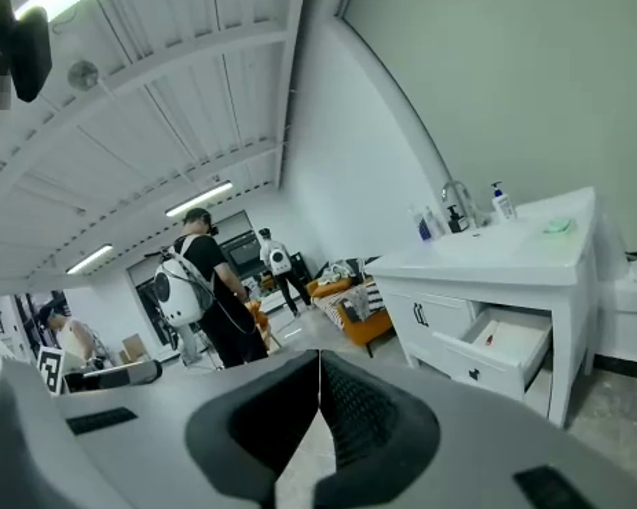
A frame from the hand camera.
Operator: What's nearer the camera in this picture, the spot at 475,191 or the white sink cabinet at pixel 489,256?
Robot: white sink cabinet at pixel 489,256
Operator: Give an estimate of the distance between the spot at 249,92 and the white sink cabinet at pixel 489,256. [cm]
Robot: 251.4
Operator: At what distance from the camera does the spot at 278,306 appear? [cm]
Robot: 420.1
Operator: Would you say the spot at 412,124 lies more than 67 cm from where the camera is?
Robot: Yes
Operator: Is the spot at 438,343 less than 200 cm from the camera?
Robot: Yes
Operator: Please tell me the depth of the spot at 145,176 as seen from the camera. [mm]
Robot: 2236
